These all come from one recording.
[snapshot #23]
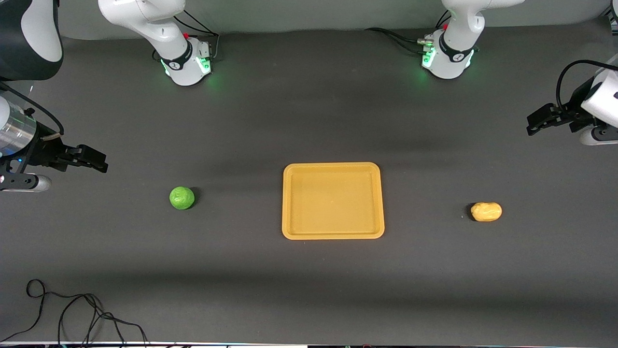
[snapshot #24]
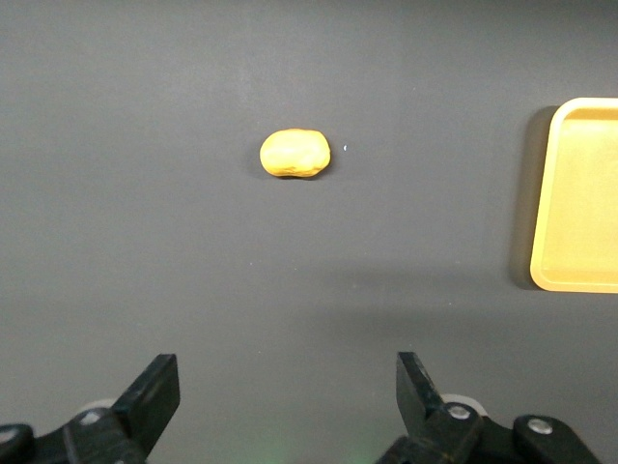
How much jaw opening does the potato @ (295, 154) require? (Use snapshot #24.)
6.3 centimetres
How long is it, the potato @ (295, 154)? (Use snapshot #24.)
9.5 centimetres
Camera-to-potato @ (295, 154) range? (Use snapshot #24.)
48.6 centimetres
